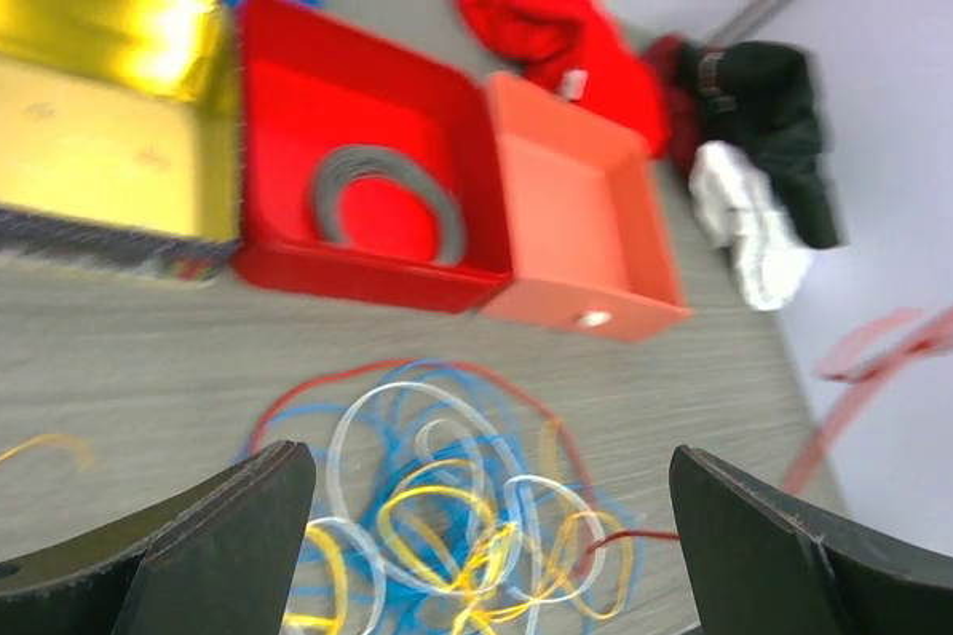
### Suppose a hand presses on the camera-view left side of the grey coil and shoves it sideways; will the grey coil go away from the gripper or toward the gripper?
toward the gripper

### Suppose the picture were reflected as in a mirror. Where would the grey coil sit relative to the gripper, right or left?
right

